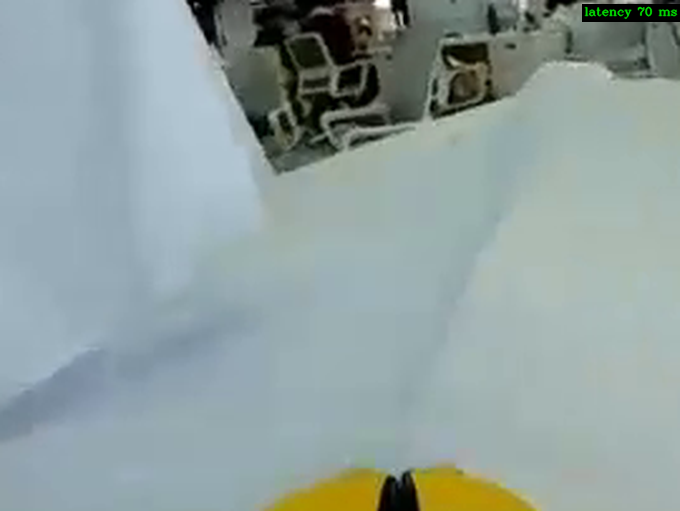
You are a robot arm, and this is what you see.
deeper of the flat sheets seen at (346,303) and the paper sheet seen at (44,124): the flat sheets
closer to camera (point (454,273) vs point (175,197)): point (175,197)
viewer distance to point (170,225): 22.0 centimeters
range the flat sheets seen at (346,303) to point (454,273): 5.5 centimeters
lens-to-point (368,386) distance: 18.9 centimeters
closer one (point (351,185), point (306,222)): point (306,222)
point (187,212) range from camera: 22.4 centimeters
